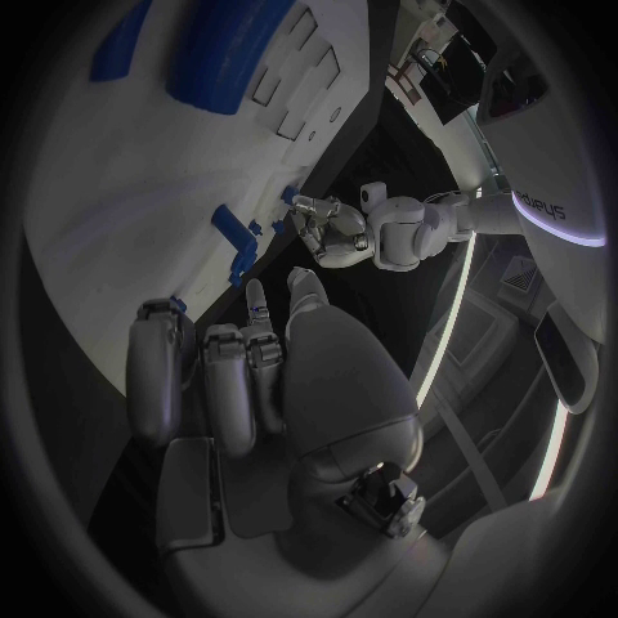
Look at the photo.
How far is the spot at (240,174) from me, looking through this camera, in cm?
approximately 12.9 centimetres
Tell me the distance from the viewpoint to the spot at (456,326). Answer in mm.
approximately 1962 millimetres
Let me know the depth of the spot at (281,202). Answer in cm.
approximately 28.0 centimetres
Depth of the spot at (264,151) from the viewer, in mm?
approximately 143 millimetres
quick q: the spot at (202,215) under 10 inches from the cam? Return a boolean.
true
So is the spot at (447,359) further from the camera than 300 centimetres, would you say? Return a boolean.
false
